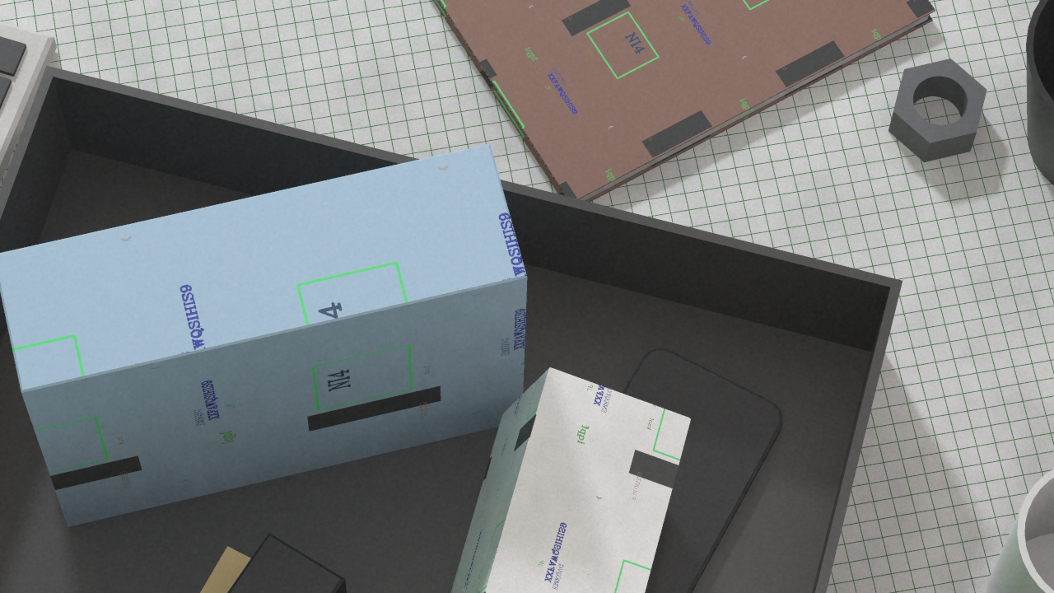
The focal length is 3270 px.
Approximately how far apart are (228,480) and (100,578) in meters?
0.069

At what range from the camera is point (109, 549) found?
1.406 m

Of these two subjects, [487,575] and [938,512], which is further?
[938,512]

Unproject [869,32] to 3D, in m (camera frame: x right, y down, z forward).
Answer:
(0.157, -0.121, 1.502)

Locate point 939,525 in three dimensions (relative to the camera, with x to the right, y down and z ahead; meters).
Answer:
(0.179, 0.099, 1.419)

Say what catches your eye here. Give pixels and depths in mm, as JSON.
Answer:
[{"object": "nut", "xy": [948, 88], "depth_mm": 1491}]

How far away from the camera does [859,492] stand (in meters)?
1.424

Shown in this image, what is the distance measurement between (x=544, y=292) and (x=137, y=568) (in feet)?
0.714

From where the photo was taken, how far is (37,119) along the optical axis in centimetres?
140.7

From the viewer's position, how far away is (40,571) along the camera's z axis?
140.2 cm

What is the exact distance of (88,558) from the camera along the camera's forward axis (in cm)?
140.4

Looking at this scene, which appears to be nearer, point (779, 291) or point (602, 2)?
point (779, 291)

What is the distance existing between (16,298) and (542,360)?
0.870ft

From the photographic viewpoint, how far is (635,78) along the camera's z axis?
1491 mm

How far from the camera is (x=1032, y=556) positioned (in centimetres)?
141.0

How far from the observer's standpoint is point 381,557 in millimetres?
1406

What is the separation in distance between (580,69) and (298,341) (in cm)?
26.4
